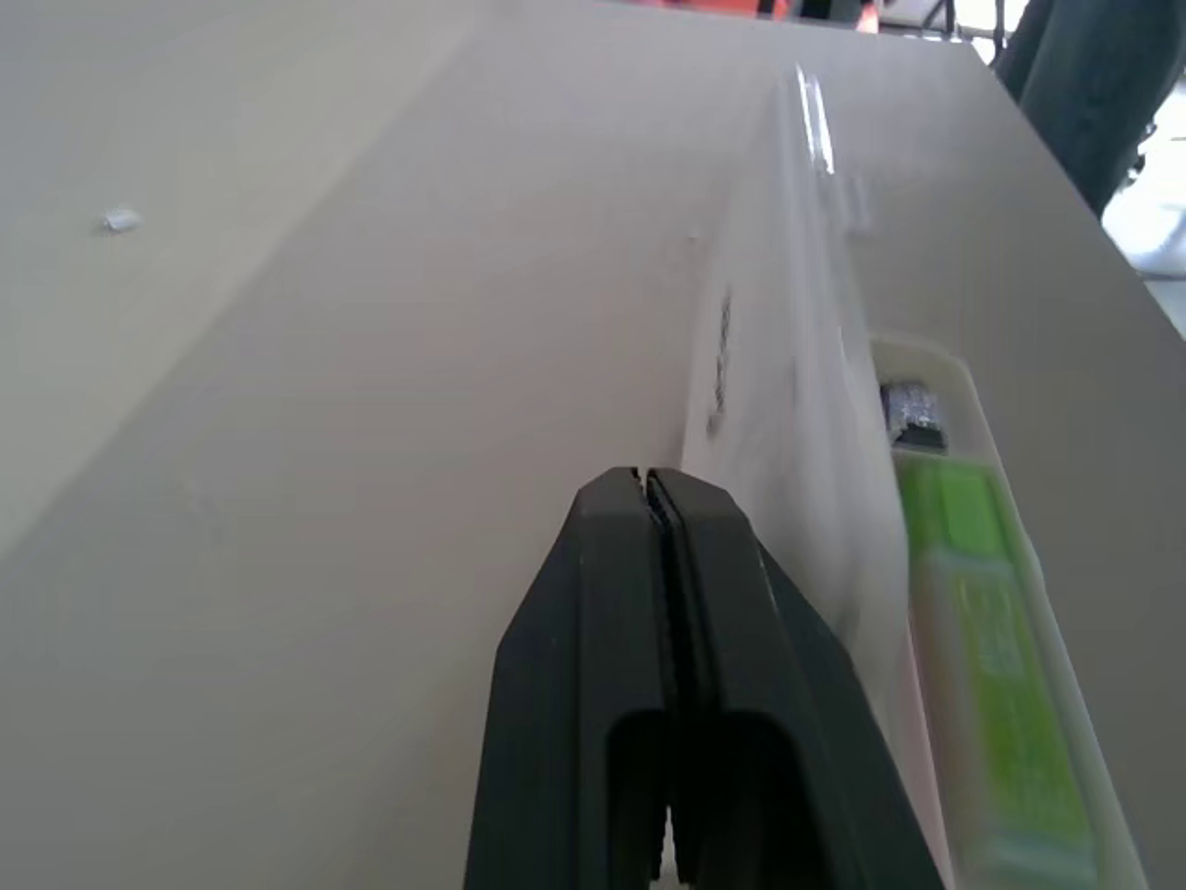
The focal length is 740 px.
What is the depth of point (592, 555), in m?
0.071
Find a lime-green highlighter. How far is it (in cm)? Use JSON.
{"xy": [1014, 814], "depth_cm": 13.8}
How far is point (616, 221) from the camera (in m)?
0.335
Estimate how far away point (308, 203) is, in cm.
33.1
